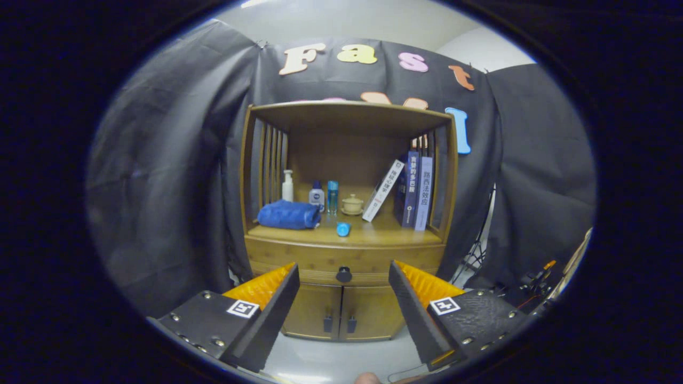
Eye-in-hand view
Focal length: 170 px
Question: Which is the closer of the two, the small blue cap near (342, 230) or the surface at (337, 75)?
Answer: the small blue cap near (342, 230)

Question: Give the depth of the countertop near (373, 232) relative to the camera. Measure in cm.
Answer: approx. 48.6 cm

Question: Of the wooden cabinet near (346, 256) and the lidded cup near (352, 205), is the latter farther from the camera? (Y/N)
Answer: Y

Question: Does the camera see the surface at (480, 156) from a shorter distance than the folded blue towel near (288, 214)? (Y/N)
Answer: N

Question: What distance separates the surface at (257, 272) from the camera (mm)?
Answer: approx. 412 mm

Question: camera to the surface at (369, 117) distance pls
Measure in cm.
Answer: approx. 45.6 cm

